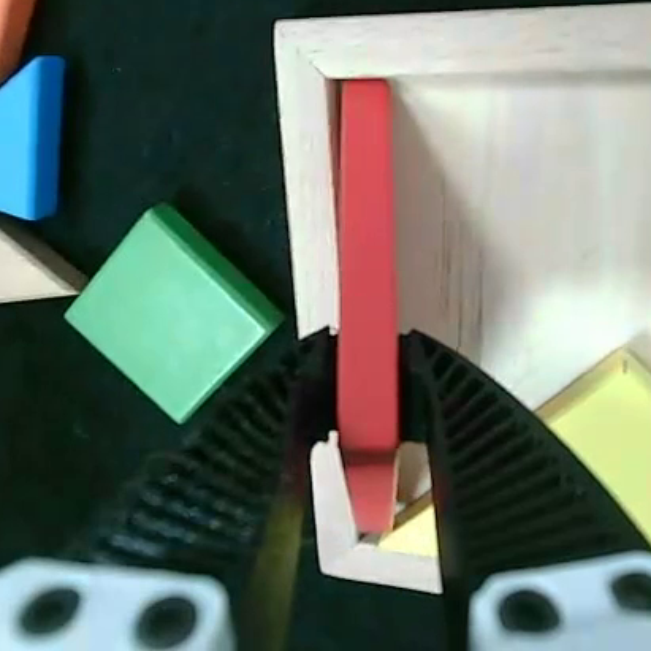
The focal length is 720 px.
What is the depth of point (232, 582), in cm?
7.9
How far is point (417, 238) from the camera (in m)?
0.142
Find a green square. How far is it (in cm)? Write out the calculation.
Location: (170, 311)
Opposite edges: (111, 256), (232, 370)
Apparent size = sqrt((232 - 111)^2 + (370 - 256)^2) = 166 px
Real size: about 3.5 cm
Distance = focal length * real size / apparent size = 720 * 3.5 / 166 = 15.2 cm
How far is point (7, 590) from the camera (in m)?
0.075
